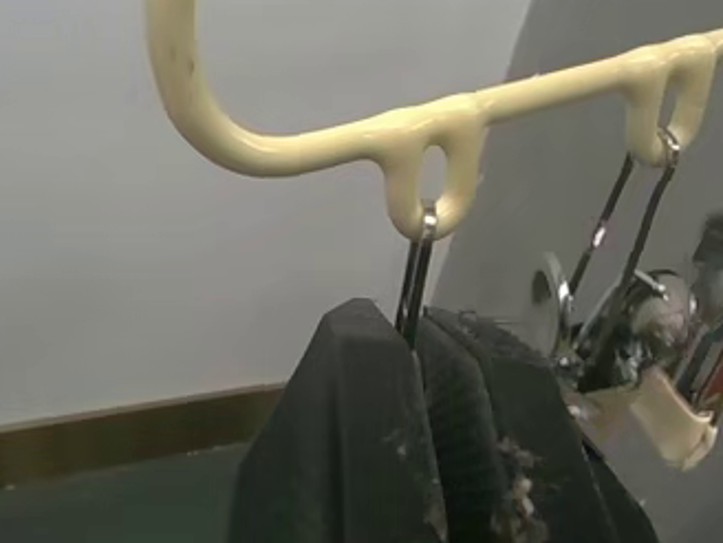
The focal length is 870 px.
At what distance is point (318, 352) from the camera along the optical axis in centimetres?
8.3

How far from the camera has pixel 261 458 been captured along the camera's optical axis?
0.07 meters

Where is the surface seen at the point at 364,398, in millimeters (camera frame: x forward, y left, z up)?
(74, 0, -11)

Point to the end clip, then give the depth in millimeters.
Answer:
(415, 274), 113 millimeters

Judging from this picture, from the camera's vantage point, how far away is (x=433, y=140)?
0.348 feet

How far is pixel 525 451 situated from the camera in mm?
71

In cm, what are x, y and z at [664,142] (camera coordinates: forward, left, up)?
(13.3, -4.6, 2.0)

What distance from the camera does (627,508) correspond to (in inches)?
2.79

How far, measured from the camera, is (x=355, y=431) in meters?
0.07

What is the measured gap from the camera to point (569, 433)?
0.07m

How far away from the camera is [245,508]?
68mm
